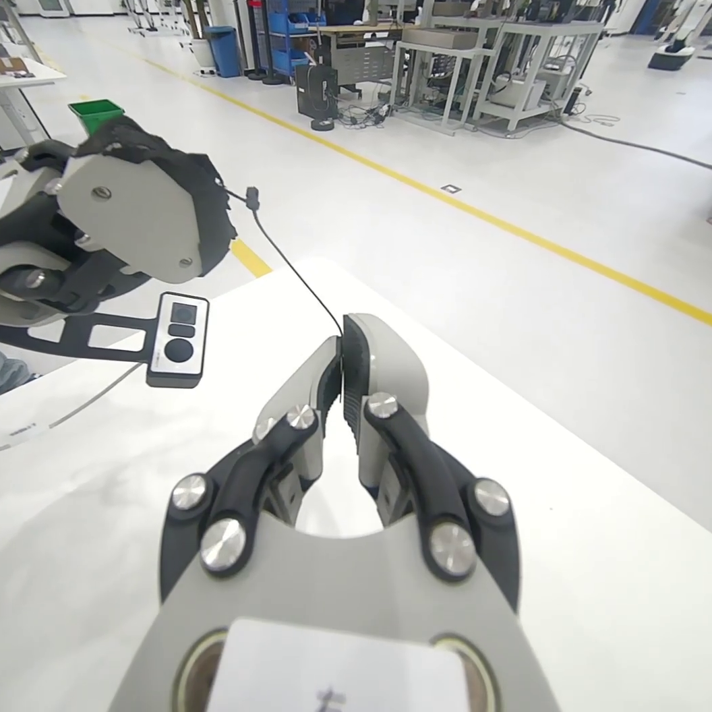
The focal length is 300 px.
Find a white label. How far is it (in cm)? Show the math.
Position in the image: (274, 666)
Edge pixels: (219, 665), (462, 665)
Size in the image = 462 - 219 = 243 px
Physical size ≈ 3.4 cm
Depth = focal length × physical size / size in the image = 300 × 3.4 / 243 = 4.2 cm
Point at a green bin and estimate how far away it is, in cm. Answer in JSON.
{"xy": [96, 112], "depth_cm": 196.7}
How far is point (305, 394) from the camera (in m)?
0.093
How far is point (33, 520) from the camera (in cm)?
29.4
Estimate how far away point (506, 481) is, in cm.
33.4
